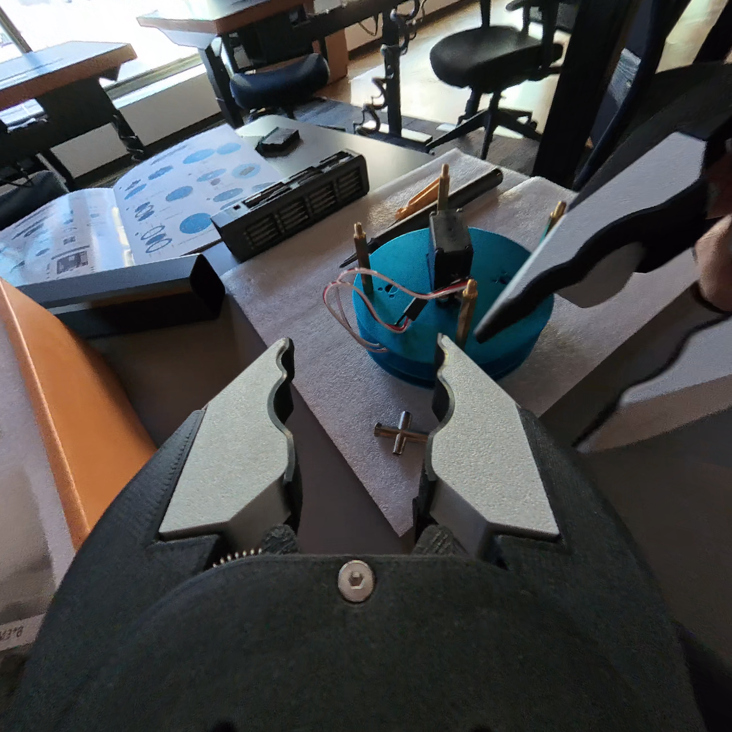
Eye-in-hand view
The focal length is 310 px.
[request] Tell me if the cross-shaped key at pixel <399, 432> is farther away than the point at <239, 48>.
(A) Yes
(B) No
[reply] B
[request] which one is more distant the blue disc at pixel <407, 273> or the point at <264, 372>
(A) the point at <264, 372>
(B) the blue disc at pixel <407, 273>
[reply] B
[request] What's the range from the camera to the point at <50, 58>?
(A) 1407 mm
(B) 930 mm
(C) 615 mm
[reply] B
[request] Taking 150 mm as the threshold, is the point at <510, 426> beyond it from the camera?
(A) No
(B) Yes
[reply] A
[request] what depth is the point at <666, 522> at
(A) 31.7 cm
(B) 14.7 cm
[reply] B
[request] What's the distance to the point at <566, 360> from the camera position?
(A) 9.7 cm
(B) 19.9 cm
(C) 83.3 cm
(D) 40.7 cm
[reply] B
